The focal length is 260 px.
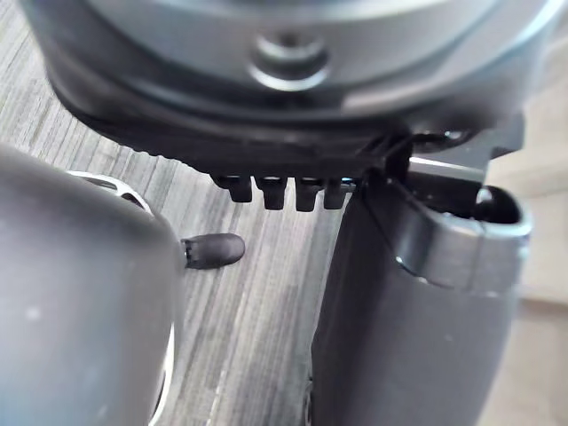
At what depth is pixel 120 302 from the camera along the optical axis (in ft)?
0.394

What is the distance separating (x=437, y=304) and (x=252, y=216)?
545mm

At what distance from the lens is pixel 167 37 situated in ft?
0.133

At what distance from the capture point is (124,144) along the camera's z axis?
0.207 ft

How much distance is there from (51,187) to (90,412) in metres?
0.083

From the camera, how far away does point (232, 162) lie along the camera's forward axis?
0.231 ft

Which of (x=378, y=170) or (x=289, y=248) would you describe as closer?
(x=378, y=170)

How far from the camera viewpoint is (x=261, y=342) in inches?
21.86

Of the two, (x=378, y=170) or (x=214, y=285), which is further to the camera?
(x=214, y=285)

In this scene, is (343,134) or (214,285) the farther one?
(214,285)

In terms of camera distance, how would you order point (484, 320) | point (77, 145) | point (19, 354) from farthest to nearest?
1. point (77, 145)
2. point (19, 354)
3. point (484, 320)

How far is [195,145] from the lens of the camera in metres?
0.059

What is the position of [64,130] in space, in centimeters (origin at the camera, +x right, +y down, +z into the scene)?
(-44.9, -18.9, 51.2)

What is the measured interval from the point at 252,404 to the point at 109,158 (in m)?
0.571

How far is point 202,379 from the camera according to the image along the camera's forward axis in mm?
524

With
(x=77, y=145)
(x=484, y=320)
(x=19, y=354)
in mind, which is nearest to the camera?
(x=484, y=320)

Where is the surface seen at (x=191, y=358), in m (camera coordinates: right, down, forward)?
(-0.205, 0.260, 0.523)

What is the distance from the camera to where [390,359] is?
4.6cm

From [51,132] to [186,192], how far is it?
0.274 m

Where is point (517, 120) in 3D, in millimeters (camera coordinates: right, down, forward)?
(41, -20, 49)

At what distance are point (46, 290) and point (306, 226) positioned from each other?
522 millimetres

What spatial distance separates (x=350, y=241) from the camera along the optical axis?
0.061 metres

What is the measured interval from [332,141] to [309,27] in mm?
20
